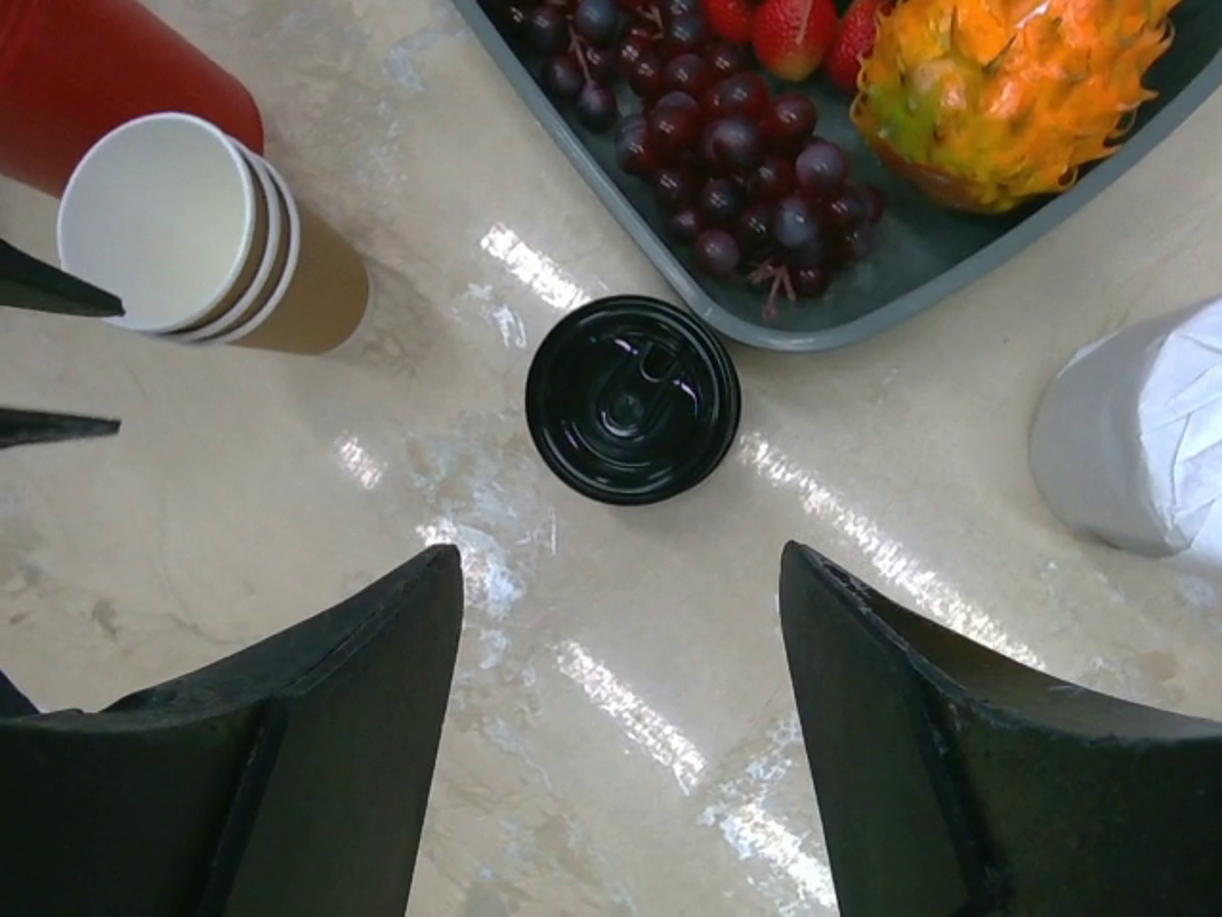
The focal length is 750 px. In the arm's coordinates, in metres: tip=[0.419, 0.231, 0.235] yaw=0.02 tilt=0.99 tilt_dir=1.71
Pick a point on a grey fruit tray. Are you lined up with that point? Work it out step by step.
Grey fruit tray: at (936, 249)
Where the gripper would land if lowered straight down: (704, 552)
Offset right in the picture ≈ 0.109 m
Offset up in the picture ≈ 0.139 m
Picture right, in the arm's axes = (cos(yaw), sin(yaw)) = (cos(0.02), sin(0.02)) = (1.000, 0.020)
Picture up, in the arm's axes = (-sin(yaw), cos(yaw)) = (-0.020, 1.000)
Move = offset right * picture right + offset up * picture up = 0.109 * (1.000, 0.020) + 0.139 * (-0.020, 1.000) = (0.106, 0.141) m
Target = tip + move = (0.419, 0.231) + (0.106, 0.141) = (0.525, 0.372) m
Distance to move = sqrt(0.106^2 + 0.141^2) = 0.176 m
Lined up (within 0.02 m)? 0.176 >= 0.02, so no
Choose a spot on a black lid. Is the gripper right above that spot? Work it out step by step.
Black lid: at (634, 402)
Where the gripper would land if lowered straight down: (704, 552)
Offset right in the picture ≈ -0.029 m
Offset up in the picture ≈ 0.068 m
Picture right, in the arm's axes = (cos(yaw), sin(yaw)) = (cos(0.02), sin(0.02)) = (1.000, 0.020)
Picture up, in the arm's axes = (-sin(yaw), cos(yaw)) = (-0.020, 1.000)
Move = offset right * picture right + offset up * picture up = -0.029 * (1.000, 0.020) + 0.068 * (-0.020, 1.000) = (-0.030, 0.067) m
Target = tip + move = (0.419, 0.231) + (-0.030, 0.067) = (0.389, 0.298) m
Distance to move = sqrt((-0.030)^2 + 0.067^2) = 0.073 m
Lined up (within 0.02 m)? 0.073 >= 0.02, so no
